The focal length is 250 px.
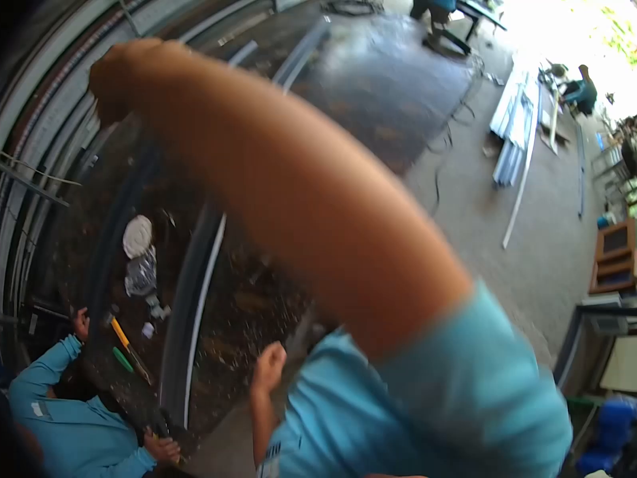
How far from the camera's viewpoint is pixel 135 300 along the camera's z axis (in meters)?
0.59

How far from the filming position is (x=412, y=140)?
2.330 feet

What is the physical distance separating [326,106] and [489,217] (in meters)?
1.33

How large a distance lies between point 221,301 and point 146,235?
0.35 m

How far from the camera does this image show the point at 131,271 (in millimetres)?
604

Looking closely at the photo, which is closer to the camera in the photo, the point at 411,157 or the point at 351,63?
the point at 411,157

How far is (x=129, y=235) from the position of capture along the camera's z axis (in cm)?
64.5

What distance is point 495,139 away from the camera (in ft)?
4.94

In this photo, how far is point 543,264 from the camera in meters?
1.32

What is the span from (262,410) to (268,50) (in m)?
1.31

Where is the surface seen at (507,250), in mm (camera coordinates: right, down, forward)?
(1294, 89, 1325)

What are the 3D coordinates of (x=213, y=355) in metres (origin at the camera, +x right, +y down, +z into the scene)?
(-0.288, 0.312, 0.567)

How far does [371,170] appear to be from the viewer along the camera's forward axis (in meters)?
0.11

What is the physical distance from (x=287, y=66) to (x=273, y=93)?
86.9cm

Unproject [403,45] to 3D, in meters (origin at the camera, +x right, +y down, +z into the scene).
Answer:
(0.401, -0.980, 0.899)

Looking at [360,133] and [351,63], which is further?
[351,63]

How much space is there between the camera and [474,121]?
5.196ft

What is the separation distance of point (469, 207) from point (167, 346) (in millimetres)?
1752

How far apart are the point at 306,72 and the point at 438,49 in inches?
28.91

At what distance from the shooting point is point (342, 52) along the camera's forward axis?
886 millimetres
